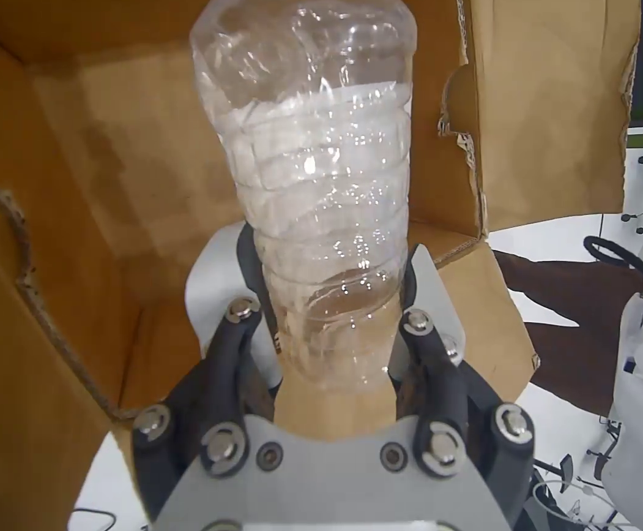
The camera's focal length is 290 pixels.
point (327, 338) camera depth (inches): 5
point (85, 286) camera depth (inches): 7
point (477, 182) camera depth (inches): 9
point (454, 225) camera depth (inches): 11
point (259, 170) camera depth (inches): 3
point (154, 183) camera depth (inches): 11
